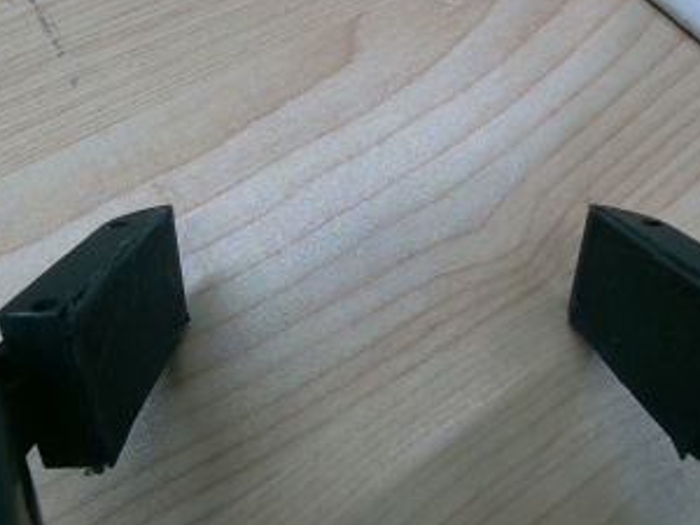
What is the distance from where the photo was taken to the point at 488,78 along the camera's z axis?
12.7 cm

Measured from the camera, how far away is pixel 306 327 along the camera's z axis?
0.333 feet

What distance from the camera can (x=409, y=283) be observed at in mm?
105

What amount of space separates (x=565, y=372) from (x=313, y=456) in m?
0.05

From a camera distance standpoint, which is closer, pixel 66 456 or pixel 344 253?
pixel 66 456

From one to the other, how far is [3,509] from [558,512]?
8.4 cm

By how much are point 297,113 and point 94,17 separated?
6.4cm

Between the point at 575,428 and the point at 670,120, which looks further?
the point at 670,120

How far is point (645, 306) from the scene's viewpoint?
0.08 m

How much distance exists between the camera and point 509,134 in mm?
120

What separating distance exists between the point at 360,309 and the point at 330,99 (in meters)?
0.05

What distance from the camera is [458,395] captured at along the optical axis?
97 millimetres

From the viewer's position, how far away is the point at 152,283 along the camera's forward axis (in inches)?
3.21

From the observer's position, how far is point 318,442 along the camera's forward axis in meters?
0.09

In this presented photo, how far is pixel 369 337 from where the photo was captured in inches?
3.97

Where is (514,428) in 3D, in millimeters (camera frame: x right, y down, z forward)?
(31, 31, 94)

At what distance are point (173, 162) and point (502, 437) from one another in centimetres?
9.1

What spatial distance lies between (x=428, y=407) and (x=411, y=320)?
1.7 centimetres

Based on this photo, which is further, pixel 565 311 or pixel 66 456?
pixel 565 311

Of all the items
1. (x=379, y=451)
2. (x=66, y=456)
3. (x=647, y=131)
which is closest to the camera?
(x=66, y=456)

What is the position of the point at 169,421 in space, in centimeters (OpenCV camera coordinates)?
(-3.4, 2.9, 9.4)

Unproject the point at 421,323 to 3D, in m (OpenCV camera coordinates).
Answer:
(0.014, 0.012, 0.102)

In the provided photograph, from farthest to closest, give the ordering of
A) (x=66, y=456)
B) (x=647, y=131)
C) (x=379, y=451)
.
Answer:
(x=647, y=131) → (x=379, y=451) → (x=66, y=456)
